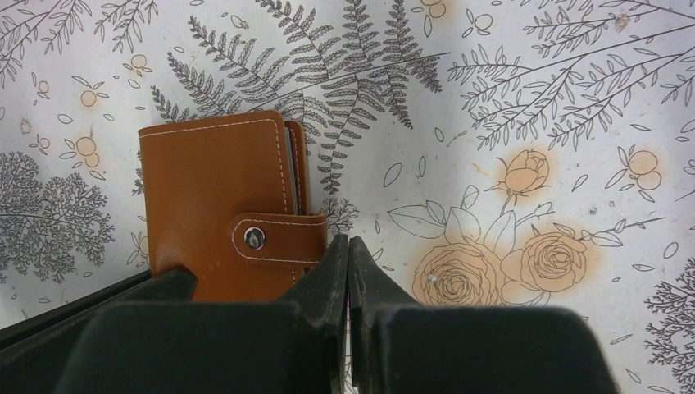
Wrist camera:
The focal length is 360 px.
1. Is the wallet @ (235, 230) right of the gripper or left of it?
left
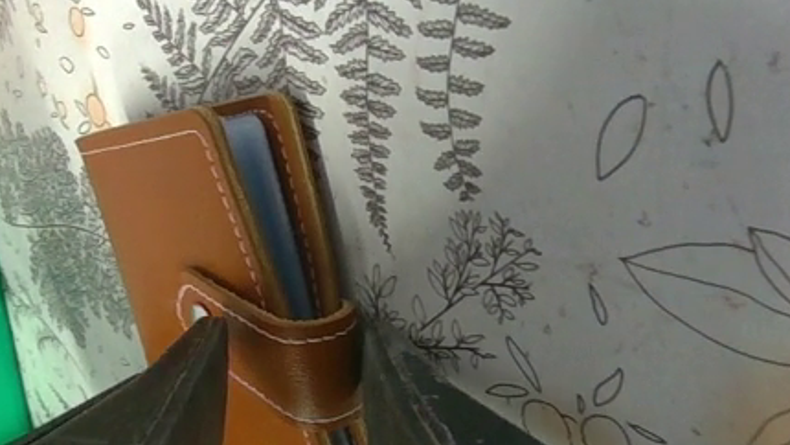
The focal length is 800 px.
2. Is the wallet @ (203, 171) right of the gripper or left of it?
left
